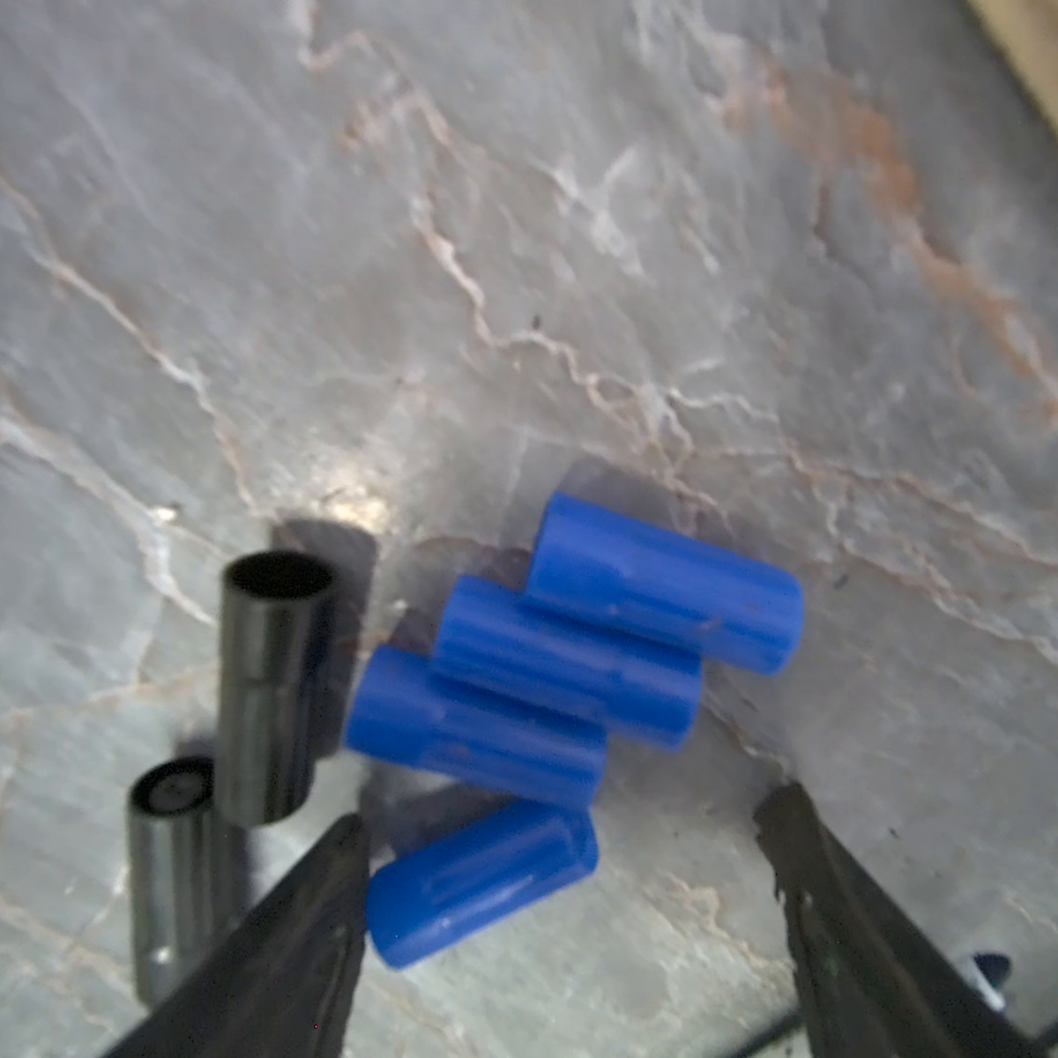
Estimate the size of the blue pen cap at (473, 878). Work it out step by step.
Physical size ≈ 3.5 cm
Endpoints: (369, 929), (591, 821)
Size in the image = √((591 - 369)² + (929 - 821)²) = 247 px
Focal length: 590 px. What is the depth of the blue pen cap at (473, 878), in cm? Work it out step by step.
Depth = focal length · physical size / size in the image = 590 · 3.5 / 247 = 8.4 cm
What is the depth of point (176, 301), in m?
0.074
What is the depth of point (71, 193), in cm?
7.1
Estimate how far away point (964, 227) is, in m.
0.071
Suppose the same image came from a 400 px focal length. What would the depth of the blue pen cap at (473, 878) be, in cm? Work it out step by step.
Depth = focal length · physical size / size in the image = 400 · 3.5 / 247 = 5.7 cm
